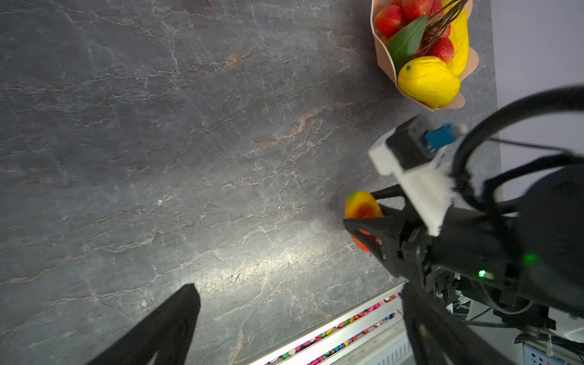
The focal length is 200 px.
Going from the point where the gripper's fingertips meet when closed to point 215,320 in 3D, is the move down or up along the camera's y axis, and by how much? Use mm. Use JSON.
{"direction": "down", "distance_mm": 103}

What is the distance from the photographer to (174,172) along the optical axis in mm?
222

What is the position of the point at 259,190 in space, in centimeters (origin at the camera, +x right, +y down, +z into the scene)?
(-4.5, 1.3, 26.2)

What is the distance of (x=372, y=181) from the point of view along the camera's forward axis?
345mm

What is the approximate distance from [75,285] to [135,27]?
0.782 feet

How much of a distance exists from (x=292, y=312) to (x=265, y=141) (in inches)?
8.62

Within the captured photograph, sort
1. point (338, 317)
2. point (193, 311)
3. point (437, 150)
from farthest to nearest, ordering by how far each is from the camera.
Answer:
point (338, 317) → point (437, 150) → point (193, 311)

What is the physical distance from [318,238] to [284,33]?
271 mm

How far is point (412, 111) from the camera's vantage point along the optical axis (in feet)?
1.282

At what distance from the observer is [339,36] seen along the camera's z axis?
32.0cm

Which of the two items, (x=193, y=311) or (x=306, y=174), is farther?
(x=306, y=174)

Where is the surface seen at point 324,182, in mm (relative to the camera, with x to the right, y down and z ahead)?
(44, 4, 304)

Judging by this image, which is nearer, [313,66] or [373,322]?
[313,66]

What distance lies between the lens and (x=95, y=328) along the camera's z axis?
0.193 meters

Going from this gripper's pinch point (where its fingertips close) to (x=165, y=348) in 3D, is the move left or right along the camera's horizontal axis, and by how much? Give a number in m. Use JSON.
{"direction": "left", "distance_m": 0.049}

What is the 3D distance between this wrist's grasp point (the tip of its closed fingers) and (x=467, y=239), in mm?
166

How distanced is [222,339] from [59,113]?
0.886ft

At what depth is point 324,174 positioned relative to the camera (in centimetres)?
30.4

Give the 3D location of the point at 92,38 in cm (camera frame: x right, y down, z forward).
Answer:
(-19.2, -12.5, 19.4)

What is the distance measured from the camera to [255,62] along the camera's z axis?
0.858 ft

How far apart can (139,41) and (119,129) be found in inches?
3.42

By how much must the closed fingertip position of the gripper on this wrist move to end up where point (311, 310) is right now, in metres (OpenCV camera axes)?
(0.024, 0.124, 0.199)

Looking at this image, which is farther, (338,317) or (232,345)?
(338,317)

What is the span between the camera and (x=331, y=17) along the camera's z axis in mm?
313

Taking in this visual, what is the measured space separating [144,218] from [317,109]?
9.70 inches

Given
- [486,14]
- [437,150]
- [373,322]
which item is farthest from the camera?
[486,14]

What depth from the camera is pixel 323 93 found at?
12.02 inches
